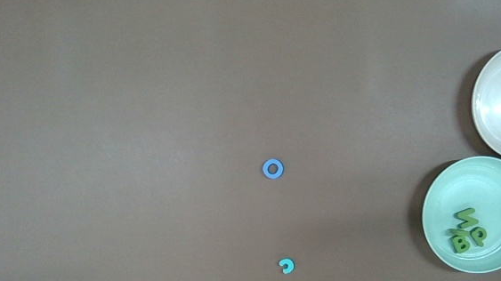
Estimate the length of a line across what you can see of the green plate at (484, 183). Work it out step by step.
Physical size ≈ 19.7 cm
Edge pixels: (480, 156), (480, 272)
Size in pixels = 272 - 156 = 116 px
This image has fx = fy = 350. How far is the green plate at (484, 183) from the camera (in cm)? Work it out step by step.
Distance = focal length * physical size / size in pixels = 350 * 19.7 / 116 = 59.4 cm
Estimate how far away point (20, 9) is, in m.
0.558
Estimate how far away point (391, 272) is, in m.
0.602
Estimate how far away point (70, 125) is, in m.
0.570
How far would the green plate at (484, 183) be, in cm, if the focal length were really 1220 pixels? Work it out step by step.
Distance = focal length * physical size / size in pixels = 1220 * 19.7 / 116 = 207.2 cm
